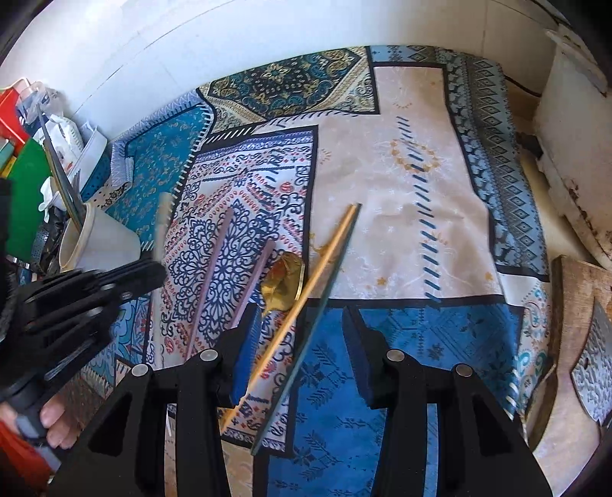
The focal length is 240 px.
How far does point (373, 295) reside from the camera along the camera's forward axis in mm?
172

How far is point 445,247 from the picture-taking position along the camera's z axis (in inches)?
6.57

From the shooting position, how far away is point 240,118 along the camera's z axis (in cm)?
29.7

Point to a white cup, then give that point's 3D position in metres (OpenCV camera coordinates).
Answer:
[96, 245], at (-0.220, -0.008, 0.186)

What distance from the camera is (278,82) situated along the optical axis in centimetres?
25.6

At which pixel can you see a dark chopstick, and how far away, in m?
(298,362), 0.168 m

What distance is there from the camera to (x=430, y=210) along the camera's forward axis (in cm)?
18.0

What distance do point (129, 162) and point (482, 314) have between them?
0.54 m

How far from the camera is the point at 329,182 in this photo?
21.4cm

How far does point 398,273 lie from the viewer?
0.17 m

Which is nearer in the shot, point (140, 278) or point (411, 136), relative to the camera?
point (140, 278)

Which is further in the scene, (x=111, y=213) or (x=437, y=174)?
(x=111, y=213)

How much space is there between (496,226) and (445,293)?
7.9cm

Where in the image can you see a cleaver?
(589, 356)

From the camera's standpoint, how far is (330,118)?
24.2cm

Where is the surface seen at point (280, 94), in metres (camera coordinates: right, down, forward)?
(-0.026, -0.221, 0.275)

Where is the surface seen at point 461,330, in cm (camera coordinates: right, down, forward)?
(12.5, 5.9, 14.3)

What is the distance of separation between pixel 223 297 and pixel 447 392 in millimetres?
188

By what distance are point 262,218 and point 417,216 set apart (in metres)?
0.14

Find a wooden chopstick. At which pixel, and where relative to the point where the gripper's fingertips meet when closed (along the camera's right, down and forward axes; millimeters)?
[318,268], offset (14, -24, 58)

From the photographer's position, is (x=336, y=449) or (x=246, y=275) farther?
(x=246, y=275)
